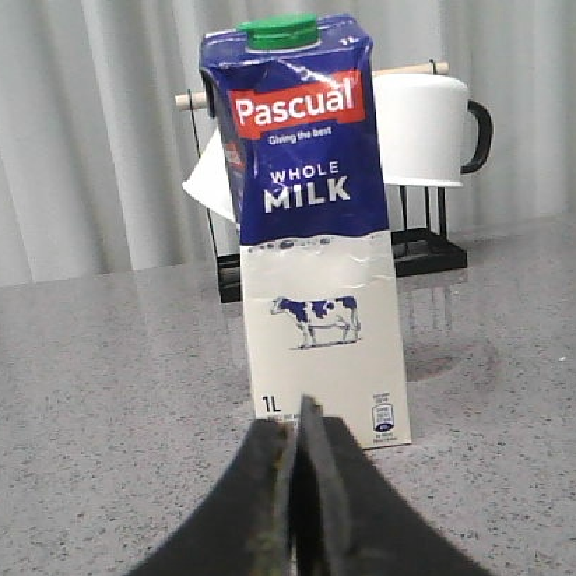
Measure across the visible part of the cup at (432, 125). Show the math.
True span ≈ 8.6 cm
Endpoints: (432, 76), (432, 186)
Apparent span = 186 - 76 = 110 px
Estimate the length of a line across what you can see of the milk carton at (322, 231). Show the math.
True span ≈ 6.4 cm
Endpoints: (241, 240), (387, 225)
Apparent span = sqrt((387 - 241)^2 + (240 - 225)^2) = 147 px
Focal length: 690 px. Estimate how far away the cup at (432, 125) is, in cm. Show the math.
Depth = focal length * true span / apparent span = 690 * 8.6 / 110 = 53.9 cm
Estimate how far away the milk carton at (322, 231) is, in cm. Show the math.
Depth = focal length * true span / apparent span = 690 * 6.4 / 147 = 30.0 cm
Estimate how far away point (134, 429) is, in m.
0.394
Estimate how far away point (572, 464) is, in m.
0.310
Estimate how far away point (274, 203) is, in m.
0.291
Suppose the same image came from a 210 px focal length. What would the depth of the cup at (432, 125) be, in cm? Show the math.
Depth = focal length * true span / apparent span = 210 * 8.6 / 110 = 16.4 cm
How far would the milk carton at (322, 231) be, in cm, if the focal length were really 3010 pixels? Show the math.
Depth = focal length * true span / apparent span = 3010 * 6.4 / 147 = 131.0 cm
